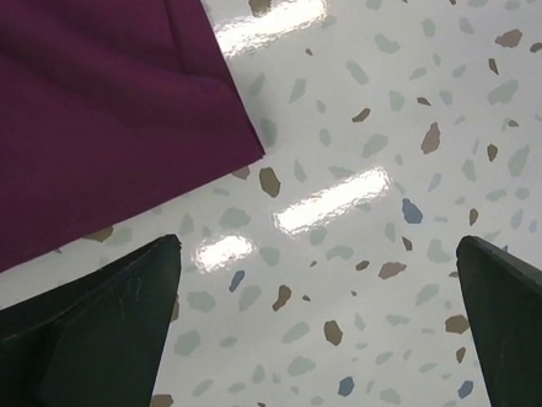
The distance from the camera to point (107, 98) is 295 mm.
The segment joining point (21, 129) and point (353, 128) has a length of 200 mm.
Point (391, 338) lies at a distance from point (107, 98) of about 252 mm.
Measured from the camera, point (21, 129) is 293 mm away.
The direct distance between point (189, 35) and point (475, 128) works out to 201 mm.
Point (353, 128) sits 317 mm from the camera.
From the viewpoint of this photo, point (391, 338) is 352 mm away.
